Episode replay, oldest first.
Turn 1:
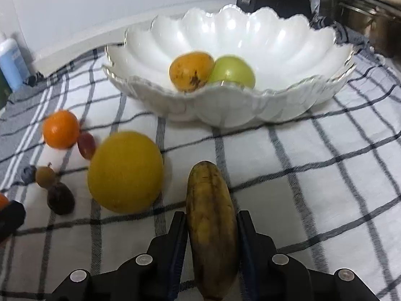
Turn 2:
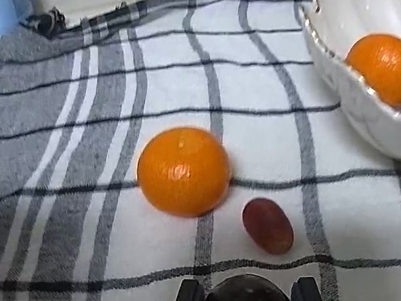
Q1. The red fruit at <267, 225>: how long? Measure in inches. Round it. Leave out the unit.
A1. 1

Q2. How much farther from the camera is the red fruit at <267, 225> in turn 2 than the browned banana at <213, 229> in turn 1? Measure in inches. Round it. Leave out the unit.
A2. 3

